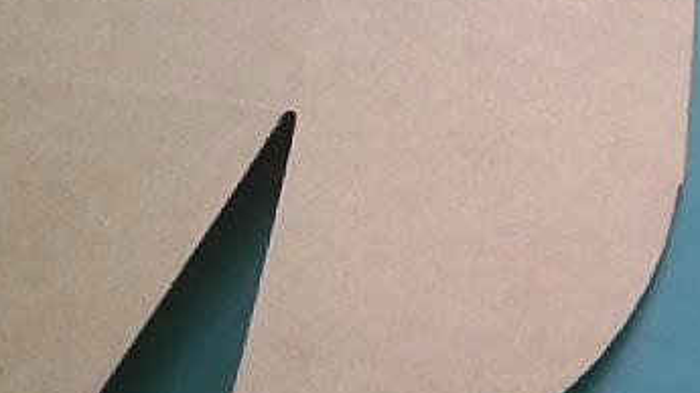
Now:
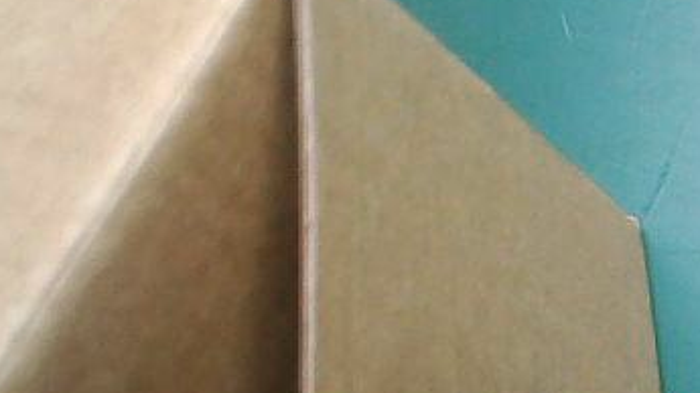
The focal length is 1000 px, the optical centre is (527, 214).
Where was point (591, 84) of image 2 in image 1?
out of view
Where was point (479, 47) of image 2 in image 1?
out of view
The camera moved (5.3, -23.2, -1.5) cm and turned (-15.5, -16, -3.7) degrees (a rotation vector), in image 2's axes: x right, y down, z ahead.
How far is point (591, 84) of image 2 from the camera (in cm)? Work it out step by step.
In image 1: out of view, so can't triangulate
Estimated depth ≈ 28.8 cm
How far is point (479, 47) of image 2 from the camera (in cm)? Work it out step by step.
In image 1: out of view, so can't triangulate
Estimated depth ≈ 30.0 cm
